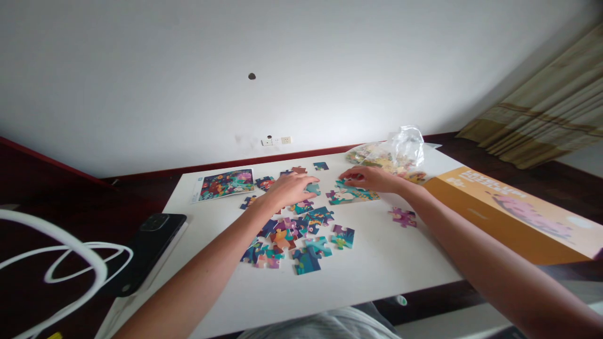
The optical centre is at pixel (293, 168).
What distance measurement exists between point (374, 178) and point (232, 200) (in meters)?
0.370

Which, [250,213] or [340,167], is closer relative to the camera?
[250,213]

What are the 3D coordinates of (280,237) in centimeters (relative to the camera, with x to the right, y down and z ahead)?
(-2.7, 19.3, 30.9)

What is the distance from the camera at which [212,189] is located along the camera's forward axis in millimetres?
437

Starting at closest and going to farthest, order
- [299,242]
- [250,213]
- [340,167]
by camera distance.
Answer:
[250,213] < [299,242] < [340,167]

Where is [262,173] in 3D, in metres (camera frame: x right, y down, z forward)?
(-0.101, 0.021, 0.472)

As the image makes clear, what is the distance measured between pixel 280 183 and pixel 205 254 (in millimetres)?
197

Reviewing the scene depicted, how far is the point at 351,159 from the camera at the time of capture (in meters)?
0.491

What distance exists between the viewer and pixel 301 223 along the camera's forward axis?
1.087 ft

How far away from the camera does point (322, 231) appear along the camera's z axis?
0.318m

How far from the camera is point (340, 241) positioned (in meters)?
0.301

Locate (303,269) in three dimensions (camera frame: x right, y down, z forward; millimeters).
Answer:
(19, 245, 267)

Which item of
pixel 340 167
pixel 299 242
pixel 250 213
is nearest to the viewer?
pixel 250 213

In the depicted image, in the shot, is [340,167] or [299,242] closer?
[299,242]

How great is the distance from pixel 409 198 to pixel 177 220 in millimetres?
499

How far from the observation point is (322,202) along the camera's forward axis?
14.80 inches

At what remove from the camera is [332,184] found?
0.423m

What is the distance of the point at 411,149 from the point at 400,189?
23.4cm

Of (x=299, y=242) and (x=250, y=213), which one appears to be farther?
(x=299, y=242)

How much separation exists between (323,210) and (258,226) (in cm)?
16.6

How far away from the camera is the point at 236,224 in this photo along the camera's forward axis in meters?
0.264

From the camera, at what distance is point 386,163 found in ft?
1.373

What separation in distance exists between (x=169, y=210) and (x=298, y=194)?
36.1 cm
